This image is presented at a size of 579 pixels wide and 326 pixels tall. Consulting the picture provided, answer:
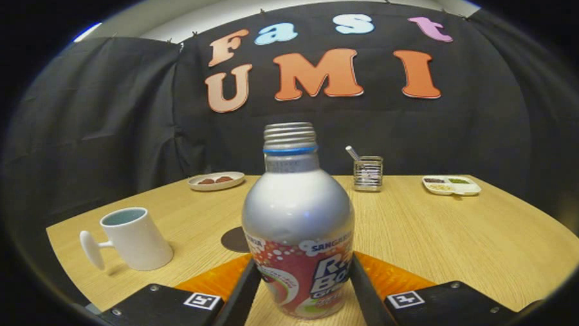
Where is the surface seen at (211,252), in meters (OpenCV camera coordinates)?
(-0.120, 0.151, 0.276)

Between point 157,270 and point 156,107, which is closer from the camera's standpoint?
point 157,270

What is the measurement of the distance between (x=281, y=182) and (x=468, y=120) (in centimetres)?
106.1

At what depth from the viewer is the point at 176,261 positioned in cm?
24.3

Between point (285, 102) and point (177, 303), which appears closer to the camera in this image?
point (177, 303)

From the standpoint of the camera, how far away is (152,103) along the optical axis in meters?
0.995

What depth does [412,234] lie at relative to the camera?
0.286 meters

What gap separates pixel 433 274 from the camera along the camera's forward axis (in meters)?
0.176

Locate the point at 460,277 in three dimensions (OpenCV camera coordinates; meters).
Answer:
(0.210, 0.153, 0.153)

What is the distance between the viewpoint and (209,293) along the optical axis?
0.269 feet

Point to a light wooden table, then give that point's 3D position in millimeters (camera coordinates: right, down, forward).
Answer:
(460, 239), at (277, 133, 234)

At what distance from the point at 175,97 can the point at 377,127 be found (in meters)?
1.152

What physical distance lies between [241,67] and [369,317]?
121.4 cm

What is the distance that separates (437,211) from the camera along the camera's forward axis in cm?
35.6

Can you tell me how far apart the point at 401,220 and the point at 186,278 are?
1.232ft

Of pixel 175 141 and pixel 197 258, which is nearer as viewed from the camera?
pixel 197 258

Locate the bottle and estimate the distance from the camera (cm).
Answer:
(298,226), 9.4 cm

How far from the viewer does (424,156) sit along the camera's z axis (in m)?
0.827

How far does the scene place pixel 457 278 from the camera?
15.4cm
